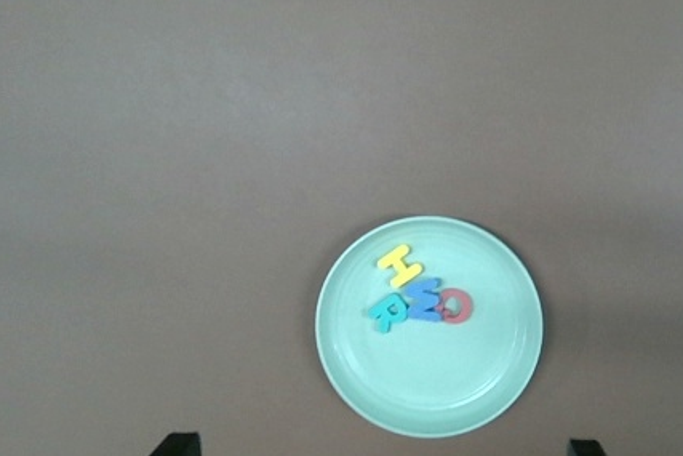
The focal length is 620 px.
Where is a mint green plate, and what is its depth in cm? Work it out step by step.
Location: (421, 380)
Edges: (315, 326), (541, 326)
Apparent span = 541 − 315 = 226 px
Actual span ≈ 19.9 cm
Depth = focal length × actual span / apparent span = 620 × 19.9 / 226 = 54.6 cm
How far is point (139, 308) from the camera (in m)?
0.581
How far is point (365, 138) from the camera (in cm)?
55.3
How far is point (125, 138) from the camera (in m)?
0.562
